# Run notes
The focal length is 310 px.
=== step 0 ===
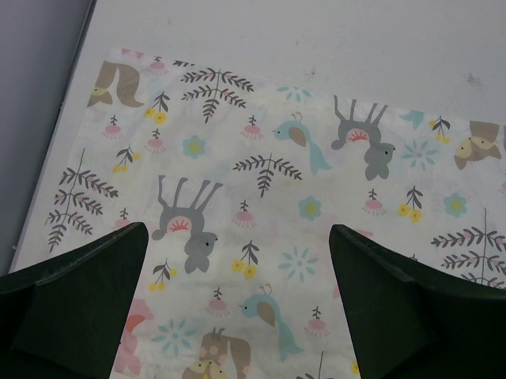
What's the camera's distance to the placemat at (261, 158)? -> roughly 347 millimetres
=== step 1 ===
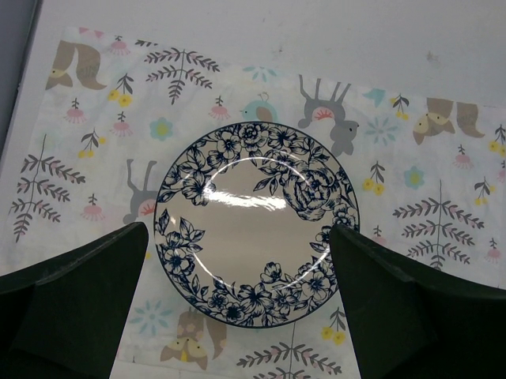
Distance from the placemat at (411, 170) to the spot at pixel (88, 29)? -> roughly 413 millimetres
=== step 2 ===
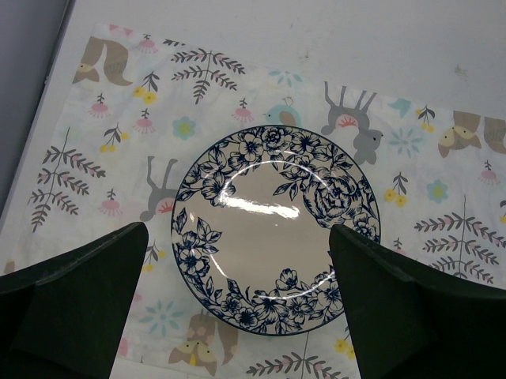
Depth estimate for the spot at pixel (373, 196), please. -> roughly 324 millimetres
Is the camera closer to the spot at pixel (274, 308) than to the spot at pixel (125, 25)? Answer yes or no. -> yes
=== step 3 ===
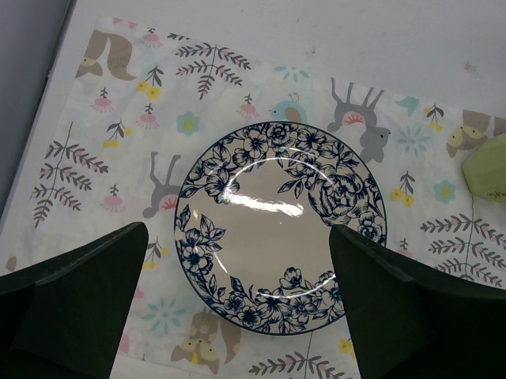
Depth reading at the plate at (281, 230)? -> roughly 326 millimetres
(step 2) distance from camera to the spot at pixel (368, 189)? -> roughly 326 millimetres
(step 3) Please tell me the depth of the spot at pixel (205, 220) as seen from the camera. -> roughly 322 millimetres
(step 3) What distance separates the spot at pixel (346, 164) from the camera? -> roughly 328 millimetres
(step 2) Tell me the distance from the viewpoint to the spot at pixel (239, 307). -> roughly 310 millimetres
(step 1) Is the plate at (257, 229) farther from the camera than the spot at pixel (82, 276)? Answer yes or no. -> yes
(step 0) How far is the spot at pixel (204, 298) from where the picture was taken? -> roughly 321 millimetres
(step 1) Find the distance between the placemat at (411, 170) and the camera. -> roughly 359 millimetres
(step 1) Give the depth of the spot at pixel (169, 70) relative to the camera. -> roughly 356 millimetres
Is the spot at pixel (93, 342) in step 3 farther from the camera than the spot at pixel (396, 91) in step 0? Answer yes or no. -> no
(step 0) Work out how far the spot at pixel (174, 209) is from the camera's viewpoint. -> roughly 338 millimetres
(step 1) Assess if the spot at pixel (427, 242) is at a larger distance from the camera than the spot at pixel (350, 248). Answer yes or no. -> yes
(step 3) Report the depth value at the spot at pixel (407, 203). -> roughly 339 millimetres
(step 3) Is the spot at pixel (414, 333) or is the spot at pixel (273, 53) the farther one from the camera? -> the spot at pixel (273, 53)
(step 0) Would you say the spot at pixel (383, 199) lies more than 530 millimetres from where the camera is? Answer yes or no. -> no
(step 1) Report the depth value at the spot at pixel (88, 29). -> roughly 358 millimetres
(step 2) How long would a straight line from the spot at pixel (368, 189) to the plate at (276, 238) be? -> roughly 110 millimetres
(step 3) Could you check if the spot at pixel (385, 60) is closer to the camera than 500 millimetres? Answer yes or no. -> yes
